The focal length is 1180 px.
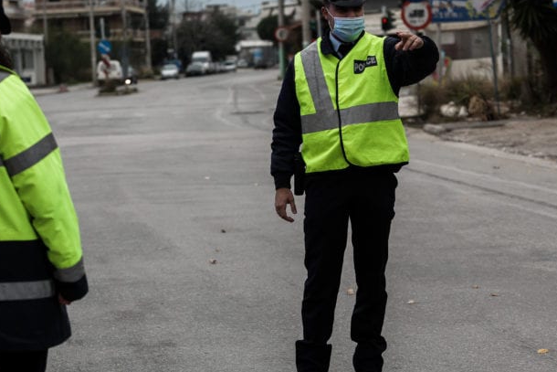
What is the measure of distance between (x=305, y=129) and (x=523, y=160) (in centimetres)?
1194

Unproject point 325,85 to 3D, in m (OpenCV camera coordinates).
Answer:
(0.21, -0.45, 5.36)

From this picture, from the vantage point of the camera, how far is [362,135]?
5272mm

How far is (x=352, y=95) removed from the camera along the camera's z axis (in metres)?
5.30

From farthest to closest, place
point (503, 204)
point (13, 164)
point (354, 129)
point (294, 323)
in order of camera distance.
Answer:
1. point (503, 204)
2. point (294, 323)
3. point (354, 129)
4. point (13, 164)

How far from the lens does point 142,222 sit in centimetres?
1142

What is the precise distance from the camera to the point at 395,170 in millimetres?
5479

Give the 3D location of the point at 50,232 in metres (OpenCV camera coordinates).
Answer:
(-0.66, 0.14, 3.41)

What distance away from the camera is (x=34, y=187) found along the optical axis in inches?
133

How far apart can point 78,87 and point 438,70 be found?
50263mm

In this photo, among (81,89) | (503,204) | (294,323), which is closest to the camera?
(294,323)

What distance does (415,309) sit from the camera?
7342 millimetres

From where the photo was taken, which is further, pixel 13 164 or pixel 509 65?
pixel 509 65

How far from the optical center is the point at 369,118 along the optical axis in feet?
17.3

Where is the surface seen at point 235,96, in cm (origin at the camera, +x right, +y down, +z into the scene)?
(-159, -328, 4343)

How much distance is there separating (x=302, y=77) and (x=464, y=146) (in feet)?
46.8

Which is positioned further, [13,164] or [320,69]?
[320,69]

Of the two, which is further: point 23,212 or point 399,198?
point 399,198

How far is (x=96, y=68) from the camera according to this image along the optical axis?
79.2 m

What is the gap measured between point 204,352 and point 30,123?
10.5 feet

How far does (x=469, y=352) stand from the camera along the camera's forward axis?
623cm

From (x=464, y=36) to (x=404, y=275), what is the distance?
40079mm

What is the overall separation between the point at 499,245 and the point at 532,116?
14833mm
